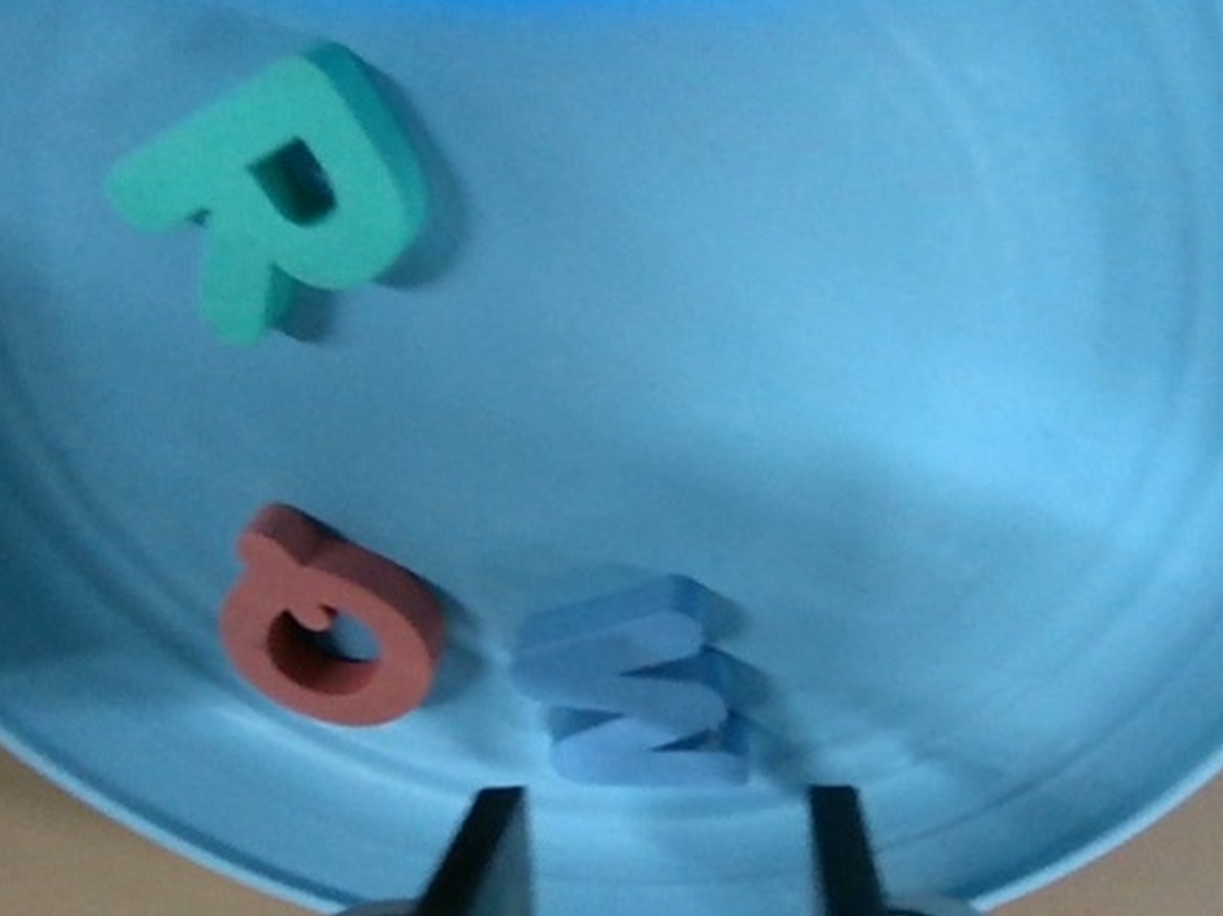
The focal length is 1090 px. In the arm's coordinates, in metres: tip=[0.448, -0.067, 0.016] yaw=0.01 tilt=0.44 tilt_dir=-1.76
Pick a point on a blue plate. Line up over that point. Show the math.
Blue plate: at (948, 266)
Going straight down, the gripper lands at: (675, 788)
Offset right in the picture ≈ 0.036 m
Offset up in the picture ≈ 0.087 m
Picture right, in the arm's axes = (cos(yaw), sin(yaw)) = (cos(0.01), sin(0.01)) = (1.000, 0.010)
Picture up, in the arm's axes = (-sin(yaw), cos(yaw)) = (-0.010, 1.000)
Move = offset right × picture right + offset up × picture up = 0.036 × (1.000, 0.010) + 0.087 × (-0.010, 1.000) = (0.035, 0.087) m
New position = tip + move = (0.448, -0.067) + (0.035, 0.087) = (0.483, 0.020) m
Distance to move = √(0.035² + 0.087²) = 0.094 m
Lined up to begin with (within 0.02 m)? 0.094 ≥ 0.02, so no
